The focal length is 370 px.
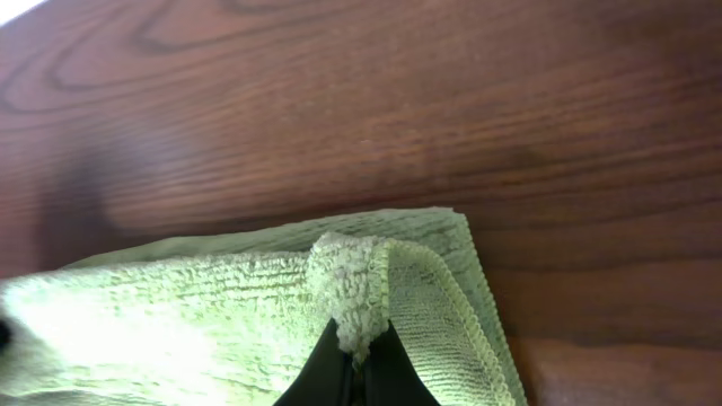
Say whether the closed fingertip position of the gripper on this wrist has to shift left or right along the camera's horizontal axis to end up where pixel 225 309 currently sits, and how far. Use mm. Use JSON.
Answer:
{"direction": "left", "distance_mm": 56}

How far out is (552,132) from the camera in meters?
0.148

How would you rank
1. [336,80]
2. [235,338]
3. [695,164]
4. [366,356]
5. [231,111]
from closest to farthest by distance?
[366,356], [695,164], [235,338], [336,80], [231,111]

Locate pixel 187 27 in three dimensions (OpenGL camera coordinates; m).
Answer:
(-0.122, 0.125, -0.260)

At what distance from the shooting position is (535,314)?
13.5 cm

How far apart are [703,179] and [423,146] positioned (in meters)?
0.100

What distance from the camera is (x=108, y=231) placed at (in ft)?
0.792

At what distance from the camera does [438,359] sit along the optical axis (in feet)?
0.422

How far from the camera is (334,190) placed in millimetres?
181

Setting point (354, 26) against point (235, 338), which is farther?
point (354, 26)

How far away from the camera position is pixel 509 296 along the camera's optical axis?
140 millimetres

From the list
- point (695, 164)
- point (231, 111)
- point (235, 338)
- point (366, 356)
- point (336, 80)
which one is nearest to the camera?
point (366, 356)

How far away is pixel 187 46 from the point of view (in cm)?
25.5

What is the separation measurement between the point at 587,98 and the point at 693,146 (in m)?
0.038

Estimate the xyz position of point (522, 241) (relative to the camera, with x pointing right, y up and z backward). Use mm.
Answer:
(64, -16, -142)

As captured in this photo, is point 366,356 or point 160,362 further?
point 160,362

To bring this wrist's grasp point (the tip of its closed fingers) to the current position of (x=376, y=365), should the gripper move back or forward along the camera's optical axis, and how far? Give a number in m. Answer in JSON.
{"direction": "back", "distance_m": 0.028}

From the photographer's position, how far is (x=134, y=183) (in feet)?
0.797

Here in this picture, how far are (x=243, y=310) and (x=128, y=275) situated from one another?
6.4cm

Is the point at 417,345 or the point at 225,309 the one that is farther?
the point at 225,309

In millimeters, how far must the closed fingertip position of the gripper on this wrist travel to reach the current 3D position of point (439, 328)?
46

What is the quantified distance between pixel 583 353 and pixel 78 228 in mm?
306

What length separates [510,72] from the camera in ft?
0.525

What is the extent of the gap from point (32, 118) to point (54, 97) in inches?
1.24

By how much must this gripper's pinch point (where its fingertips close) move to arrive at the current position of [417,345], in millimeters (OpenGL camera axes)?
(22, -16, -35)

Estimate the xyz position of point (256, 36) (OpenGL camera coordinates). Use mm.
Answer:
(-64, 104, -229)
